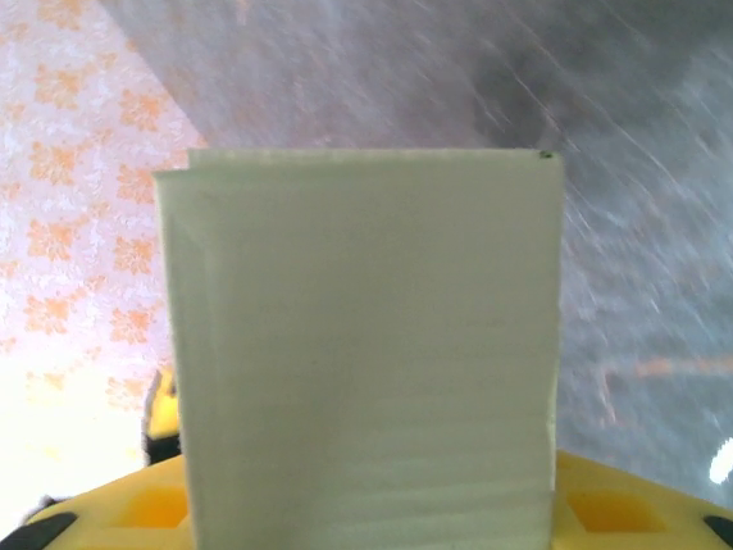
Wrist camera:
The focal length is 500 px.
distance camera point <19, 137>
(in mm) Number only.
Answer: 607
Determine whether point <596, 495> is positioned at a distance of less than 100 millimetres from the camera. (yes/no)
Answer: Yes.
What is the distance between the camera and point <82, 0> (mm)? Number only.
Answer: 617
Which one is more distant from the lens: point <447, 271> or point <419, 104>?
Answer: point <419, 104>
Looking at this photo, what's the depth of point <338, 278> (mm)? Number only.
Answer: 52
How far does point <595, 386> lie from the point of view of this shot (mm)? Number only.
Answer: 233
